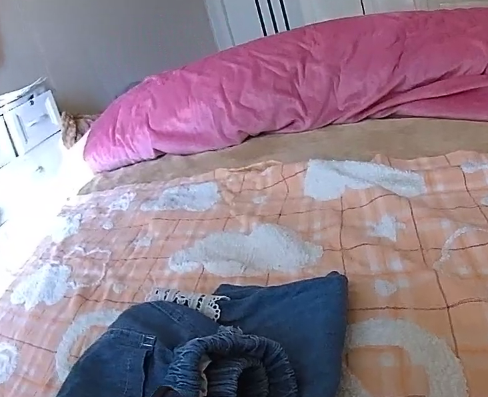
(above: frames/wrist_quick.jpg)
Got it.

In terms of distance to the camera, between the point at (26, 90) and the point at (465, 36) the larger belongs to the point at (26, 90).
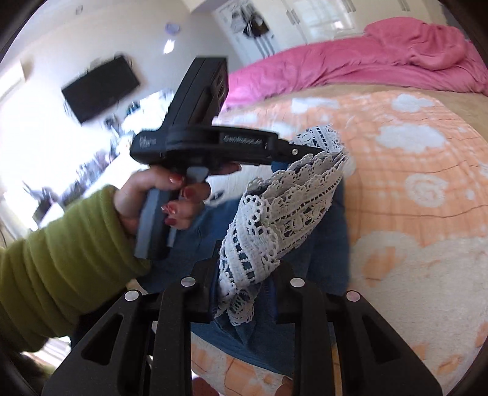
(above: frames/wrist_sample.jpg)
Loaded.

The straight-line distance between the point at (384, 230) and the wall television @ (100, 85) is 2135 mm.
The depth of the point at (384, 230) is 152 mm.
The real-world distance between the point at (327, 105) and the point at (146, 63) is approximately 2191 mm.
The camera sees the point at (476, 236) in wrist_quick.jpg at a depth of 303 mm.
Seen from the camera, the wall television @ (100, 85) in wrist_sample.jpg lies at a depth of 1146 mm.
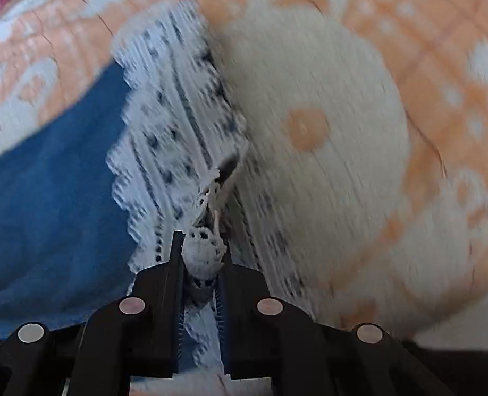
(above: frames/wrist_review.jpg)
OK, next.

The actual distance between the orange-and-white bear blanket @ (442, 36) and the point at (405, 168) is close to 84 mm.
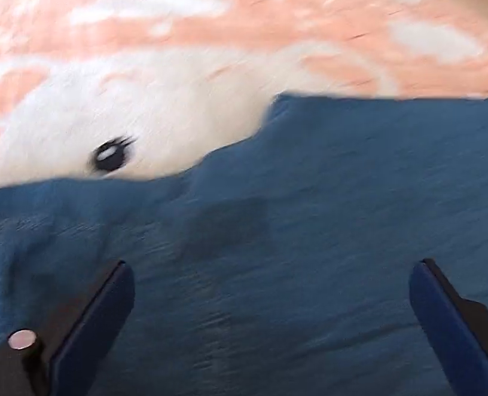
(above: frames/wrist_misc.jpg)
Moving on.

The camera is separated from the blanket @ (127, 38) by 306 mm.
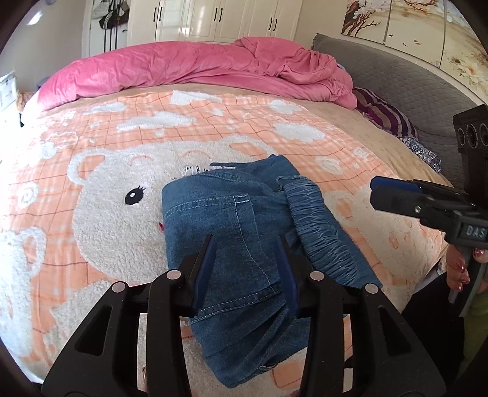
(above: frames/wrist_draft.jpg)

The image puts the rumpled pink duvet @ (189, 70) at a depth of 624 mm.
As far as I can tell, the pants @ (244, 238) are 143 mm from the camera.
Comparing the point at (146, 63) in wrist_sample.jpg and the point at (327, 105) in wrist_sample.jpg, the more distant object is the point at (146, 63) in wrist_sample.jpg.
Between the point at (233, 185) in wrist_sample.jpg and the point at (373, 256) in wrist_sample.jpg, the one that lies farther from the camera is the point at (233, 185) in wrist_sample.jpg.
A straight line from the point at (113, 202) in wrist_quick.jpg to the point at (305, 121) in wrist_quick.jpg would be 383 mm long.
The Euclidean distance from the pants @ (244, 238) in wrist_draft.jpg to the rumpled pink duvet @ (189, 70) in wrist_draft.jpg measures 756 mm.
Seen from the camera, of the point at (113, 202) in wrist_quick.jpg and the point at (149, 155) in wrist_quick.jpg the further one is the point at (149, 155) in wrist_quick.jpg.
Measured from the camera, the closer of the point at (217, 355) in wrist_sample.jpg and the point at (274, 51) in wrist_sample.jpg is the point at (217, 355) in wrist_sample.jpg.
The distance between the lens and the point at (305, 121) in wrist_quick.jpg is 767 mm.
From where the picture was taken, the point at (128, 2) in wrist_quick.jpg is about 2499 mm away.
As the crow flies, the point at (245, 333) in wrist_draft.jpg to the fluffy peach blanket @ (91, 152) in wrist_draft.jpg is 353 mm.
